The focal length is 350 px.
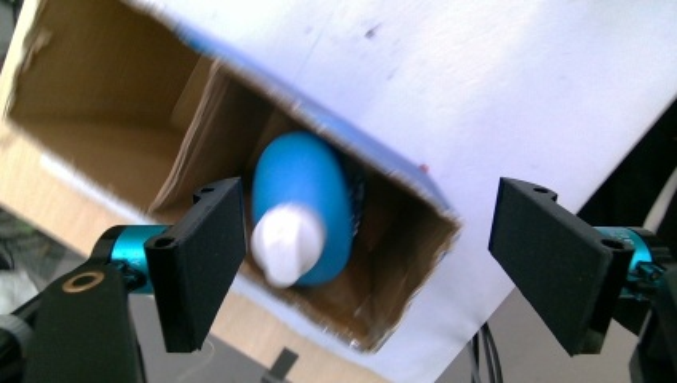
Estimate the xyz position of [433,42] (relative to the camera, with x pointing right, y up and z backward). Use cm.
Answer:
(8.6, 13.5, -31.2)

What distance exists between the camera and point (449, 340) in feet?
1.227

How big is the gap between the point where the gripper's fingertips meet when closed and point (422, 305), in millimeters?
290

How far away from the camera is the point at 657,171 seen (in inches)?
15.15

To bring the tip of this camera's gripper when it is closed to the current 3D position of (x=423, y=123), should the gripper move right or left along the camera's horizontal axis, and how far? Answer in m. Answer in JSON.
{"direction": "right", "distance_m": 0.071}

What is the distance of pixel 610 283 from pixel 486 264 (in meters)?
0.303

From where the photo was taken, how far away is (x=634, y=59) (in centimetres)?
29.9

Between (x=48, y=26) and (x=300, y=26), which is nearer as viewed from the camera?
(x=48, y=26)

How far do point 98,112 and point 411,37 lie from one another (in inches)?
10.56

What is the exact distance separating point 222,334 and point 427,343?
234 mm

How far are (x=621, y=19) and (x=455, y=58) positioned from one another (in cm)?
13.9

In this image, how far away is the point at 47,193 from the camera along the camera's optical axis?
38.8cm

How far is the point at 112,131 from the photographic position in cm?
26.6

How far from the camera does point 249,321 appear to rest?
0.398 m

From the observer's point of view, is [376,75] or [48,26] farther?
[376,75]

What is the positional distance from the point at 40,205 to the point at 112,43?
25.8 centimetres

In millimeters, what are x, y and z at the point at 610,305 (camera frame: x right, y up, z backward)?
(55, -23, -70)

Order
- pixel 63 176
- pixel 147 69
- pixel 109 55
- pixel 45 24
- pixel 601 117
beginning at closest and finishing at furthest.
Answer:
pixel 45 24, pixel 109 55, pixel 147 69, pixel 601 117, pixel 63 176

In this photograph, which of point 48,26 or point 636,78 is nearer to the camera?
point 48,26

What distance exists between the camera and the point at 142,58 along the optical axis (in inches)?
10.97

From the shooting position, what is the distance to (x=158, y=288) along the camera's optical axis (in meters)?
0.071

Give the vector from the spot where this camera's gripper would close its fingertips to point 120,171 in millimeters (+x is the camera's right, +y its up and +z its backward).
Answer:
(-150, 20, -109)

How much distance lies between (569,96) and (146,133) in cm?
37.7

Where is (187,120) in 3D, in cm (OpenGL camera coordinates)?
(-15.3, 7.2, -35.0)

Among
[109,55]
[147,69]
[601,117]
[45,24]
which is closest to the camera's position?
[45,24]

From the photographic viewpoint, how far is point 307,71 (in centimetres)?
32.8

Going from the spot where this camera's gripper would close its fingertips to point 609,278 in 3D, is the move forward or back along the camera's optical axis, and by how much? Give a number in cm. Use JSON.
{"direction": "back", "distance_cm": 4.6}
